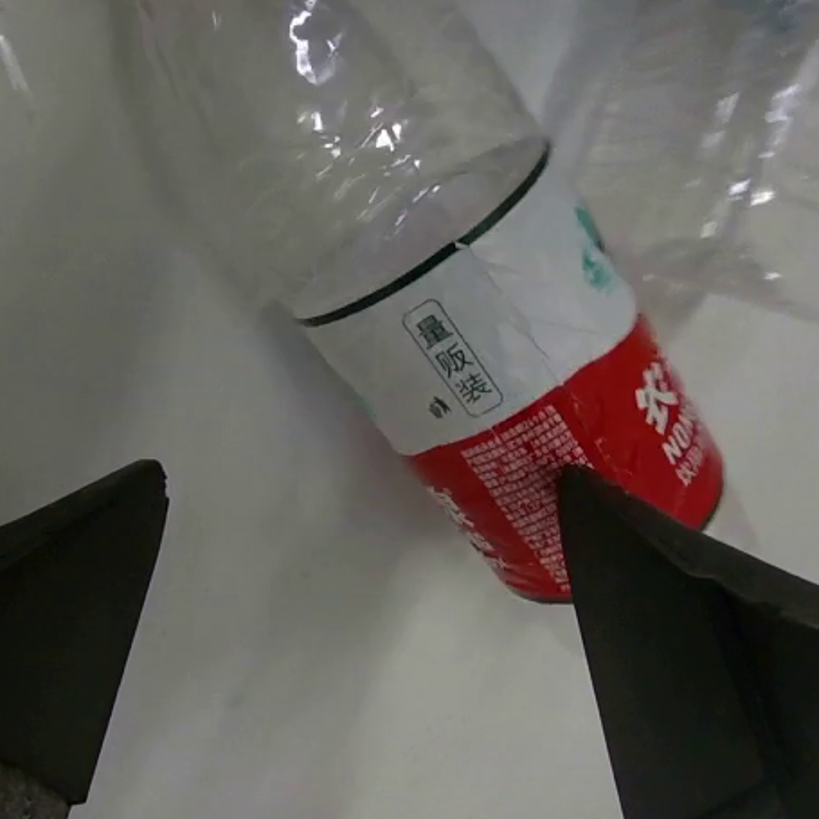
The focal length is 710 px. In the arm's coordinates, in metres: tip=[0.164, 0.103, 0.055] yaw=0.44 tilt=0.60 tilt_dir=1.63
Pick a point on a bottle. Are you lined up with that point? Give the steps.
Bottle: at (526, 360)
Spot straight below the gripper: (322, 406)
Gap right in the image ≈ 0.030 m
Gap up in the image ≈ 0.028 m
Image right, in the arm's axes = (cos(yaw), sin(yaw)) = (cos(0.44), sin(0.44)) = (0.905, 0.426)
Image up, in the arm's axes = (-sin(yaw), cos(yaw)) = (-0.426, 0.905)
Move = gap right * image right + gap up * image up = 0.030 * (0.905, 0.426) + 0.028 * (-0.426, 0.905) = (0.015, 0.038) m
Goal = tip + move = (0.164, 0.103) + (0.015, 0.038) = (0.179, 0.141) m
Distance to move = sqrt(0.015^2 + 0.038^2) = 0.041 m
Lined up (within 0.02 m)? 0.041 >= 0.02, so no
